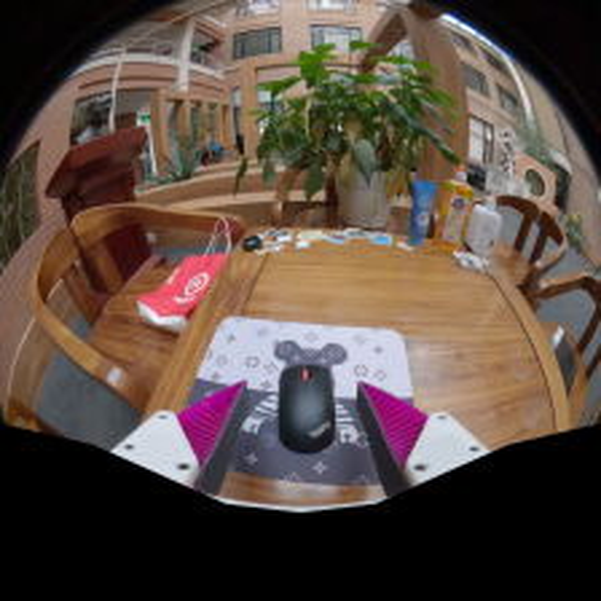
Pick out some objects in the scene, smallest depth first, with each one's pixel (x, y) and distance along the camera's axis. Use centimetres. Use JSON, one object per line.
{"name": "black computer mouse", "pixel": [307, 414], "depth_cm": 19.5}
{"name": "yellow bottle", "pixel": [457, 194], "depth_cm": 40.3}
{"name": "blue bottle", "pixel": [422, 189], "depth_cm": 42.7}
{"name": "white pump bottle", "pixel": [484, 232], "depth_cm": 44.1}
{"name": "small black object", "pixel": [250, 242], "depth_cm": 48.8}
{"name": "paper sticker", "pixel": [336, 237], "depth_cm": 53.6}
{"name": "red tote bag", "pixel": [173, 304], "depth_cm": 55.4}

